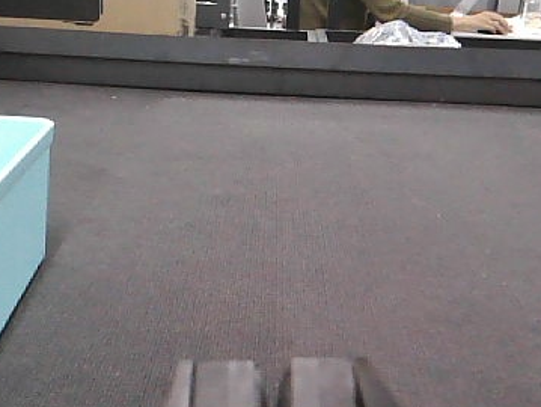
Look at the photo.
Which has the larger depth value, the point at 27,47 or the point at 285,148? The point at 27,47
Which has the larger depth value, the point at 528,166 or the point at 523,88? The point at 523,88
Which has the larger depth value, the point at 493,266 or the point at 161,9? The point at 161,9
distance the point at 285,148 and the point at 89,234 11.8 inches
Are the camera and the point at 89,234 separated by more than 50 inches? True or false? False
